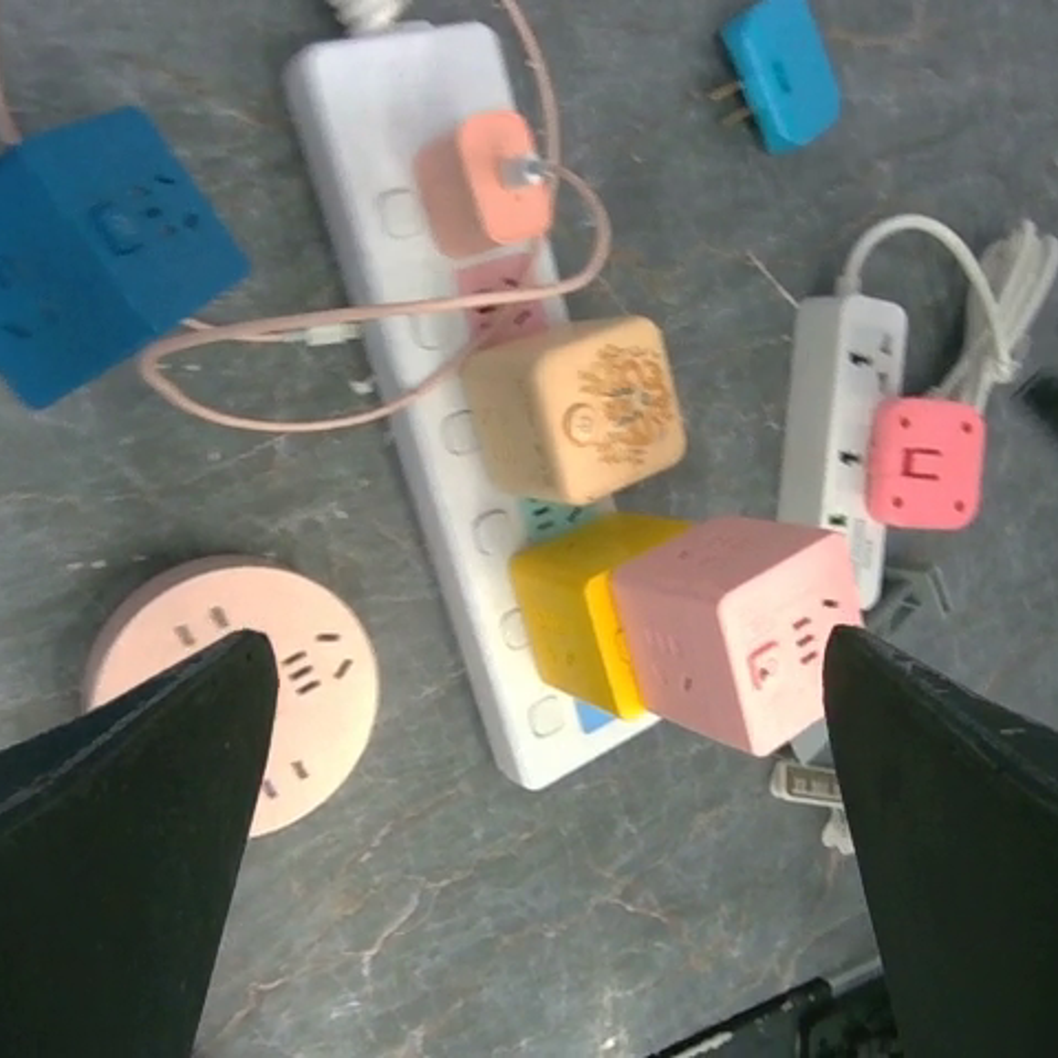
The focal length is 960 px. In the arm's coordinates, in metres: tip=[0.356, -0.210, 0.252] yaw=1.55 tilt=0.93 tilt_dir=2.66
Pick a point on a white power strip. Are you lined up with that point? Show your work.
White power strip: at (389, 87)
Where the gripper would land if it went straight down: (219, 536)
Error right in the picture ≈ 0.056 m
Error up in the picture ≈ 0.161 m
Picture right, in the arm's axes = (cos(yaw), sin(yaw)) = (cos(1.55), sin(1.55)) = (0.021, 1.000)
Picture up, in the arm's axes = (-sin(yaw), cos(yaw)) = (-1.000, 0.021)
Move = error right · picture right + error up · picture up = 0.056 · (0.021, 1.000) + 0.161 · (-1.000, 0.021) = (-0.160, 0.059) m
New position = tip + move = (0.356, -0.210) + (-0.160, 0.059) = (0.196, -0.151) m
Distance to move = √((-0.160)² + 0.059²) = 0.171 m
Lined up (within 0.02 m)? 0.171 ≥ 0.02, so no
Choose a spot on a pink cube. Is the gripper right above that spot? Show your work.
Pink cube: at (732, 600)
Where the gripper would land if it went straight down: (219, 536)
Error right in the picture ≈ 0.121 m
Error up in the picture ≈ -0.015 m
Picture right, in the arm's axes = (cos(yaw), sin(yaw)) = (cos(1.55), sin(1.55)) = (0.021, 1.000)
Picture up, in the arm's axes = (-sin(yaw), cos(yaw)) = (-1.000, 0.021)
Move = error right · picture right + error up · picture up = 0.121 · (0.021, 1.000) + (-0.015) · (-1.000, 0.021) = (0.018, 0.121) m
New position = tip + move = (0.356, -0.210) + (0.018, 0.121) = (0.374, -0.089) m
Distance to move = √(0.018² + 0.121²) = 0.122 m
Lined up (within 0.02 m)? 0.122 ≥ 0.02, so no
